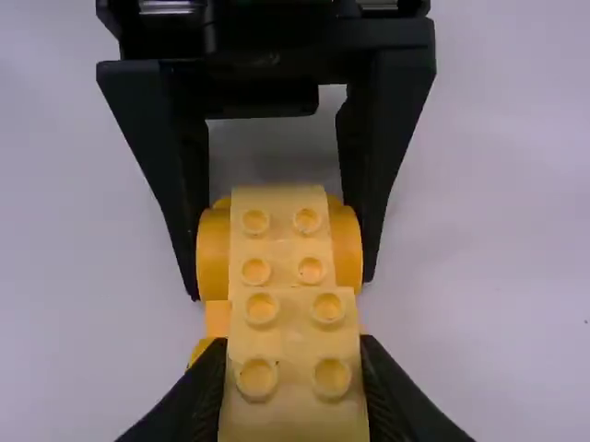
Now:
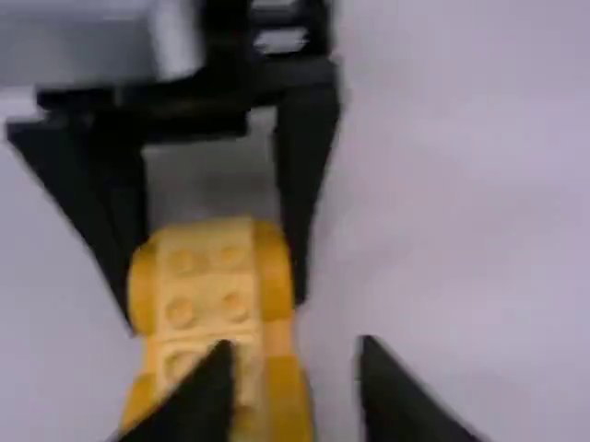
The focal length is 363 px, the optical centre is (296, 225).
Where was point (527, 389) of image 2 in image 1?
out of view
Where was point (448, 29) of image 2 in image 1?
[528, 17]
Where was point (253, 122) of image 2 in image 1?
[321, 100]
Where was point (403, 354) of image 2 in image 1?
[489, 346]
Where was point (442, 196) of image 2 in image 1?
[527, 185]
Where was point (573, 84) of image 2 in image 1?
out of view
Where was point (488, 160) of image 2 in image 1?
[576, 151]
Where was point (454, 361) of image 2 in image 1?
[547, 358]
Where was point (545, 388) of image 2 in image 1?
out of view
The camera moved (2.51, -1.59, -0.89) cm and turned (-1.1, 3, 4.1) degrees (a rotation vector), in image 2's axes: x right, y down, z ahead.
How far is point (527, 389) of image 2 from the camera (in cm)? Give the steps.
Same point in image 1: out of view, so can't triangulate
Estimated depth ≈ 14.9 cm
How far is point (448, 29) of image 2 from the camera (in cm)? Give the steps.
Same point in image 1: (528, 17)
Lens distortion: small
Corrected for the turn = (528, 17) rotated by (1.1, -3, -4.1) degrees = (489, -1)
Parallax in x = 489 − 448 = 41 px
Pixels from centre = 489 − 296 = 193 px
Depth = (focal length × move right − pixels from centre × move ahead) / parallax = (363 × 2.51 − 193 × (-0.89)) / 41 = (911.13 − (-171.77)) / 41 = 1082.9 / 41 = 26.4 cm
